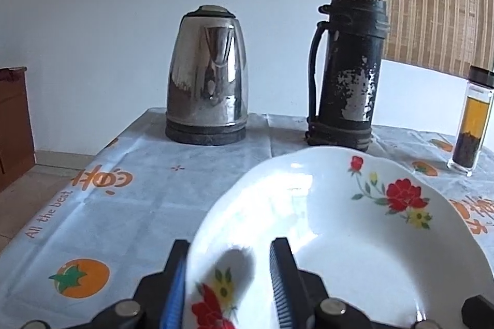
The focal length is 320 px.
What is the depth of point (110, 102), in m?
1.937
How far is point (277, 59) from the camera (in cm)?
172.6
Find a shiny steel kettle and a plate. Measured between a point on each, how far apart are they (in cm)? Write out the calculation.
Shiny steel kettle: at (208, 69), depth ≈ 52.5 cm
Plate: at (386, 244), depth ≈ 15.7 cm
Gap in the image plane ≈ 24.6 cm
Depth gap = 52.5 - 15.7 = 36.8 cm
Straight-line distance = sqrt(gap in the image plane^2 + depth gap^2) = sqrt(24.6^2 + 36.8^2) = 44.3 cm
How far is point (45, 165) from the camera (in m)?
2.172
